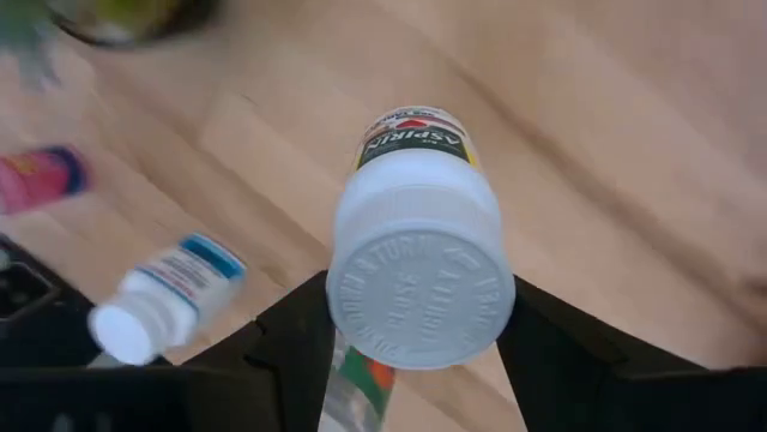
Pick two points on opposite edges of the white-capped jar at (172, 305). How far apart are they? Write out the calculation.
Physical span: about 5.2 cm
Edge pixels: (135, 267), (196, 330)
Span in the image = sqrt((196 - 135)^2 + (330 - 267)^2) = 88 px
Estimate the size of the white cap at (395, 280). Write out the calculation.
Physical span: about 4.0 cm
Edge pixels: (327, 289), (508, 266)
Span in the image = sqrt((508 - 327)^2 + (289 - 266)^2) = 182 px
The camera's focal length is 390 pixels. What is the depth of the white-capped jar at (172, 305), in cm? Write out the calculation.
Depth = focal length * physical span / span in the image = 390 * 5.2 / 88 = 23.0 cm
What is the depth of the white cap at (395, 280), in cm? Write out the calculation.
Depth = focal length * physical span / span in the image = 390 * 4.0 / 182 = 8.6 cm
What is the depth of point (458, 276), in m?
0.085
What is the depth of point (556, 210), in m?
0.211
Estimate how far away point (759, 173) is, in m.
0.182
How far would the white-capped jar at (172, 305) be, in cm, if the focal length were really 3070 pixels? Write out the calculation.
Depth = focal length * physical span / span in the image = 3070 * 5.2 / 88 = 181.4 cm
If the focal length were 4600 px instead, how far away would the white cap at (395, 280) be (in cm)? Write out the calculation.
Depth = focal length * physical span / span in the image = 4600 * 4.0 / 182 = 101.1 cm
